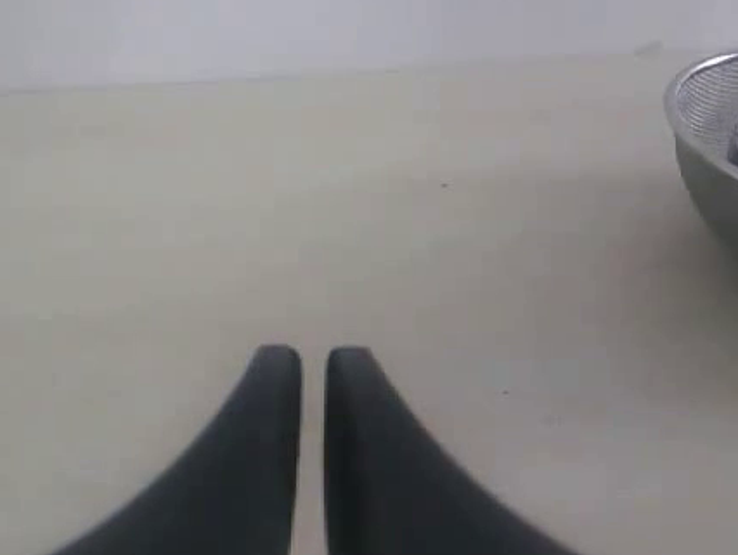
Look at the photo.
is the camera less than 400 mm away from the spot at (x=458, y=9)
[A] Yes
[B] No
=> B
Checking: how far is the spot at (x=679, y=195) from my camera right now?
[A] 533 mm
[B] 2520 mm
[C] 1159 mm
[D] 5479 mm
=> A
How much distance lies between the spot at (x=0, y=58) and the spot at (x=25, y=463), point to point?
[A] 112 mm
[B] 208 mm
[C] 385 mm
[D] 61 mm
=> C
Report the depth value at the spot at (x=80, y=358).
[A] 148 mm
[B] 400 mm
[C] 243 mm
=> B
Tell me which of the spot at (x=103, y=380) and the spot at (x=0, y=58) sits nearer to the lens.
[A] the spot at (x=0, y=58)
[B] the spot at (x=103, y=380)
=> B
What's the z-distance of the spot at (x=25, y=463) from the camera?
[A] 226 mm
[B] 828 mm
[C] 537 mm
[D] 348 mm
=> D
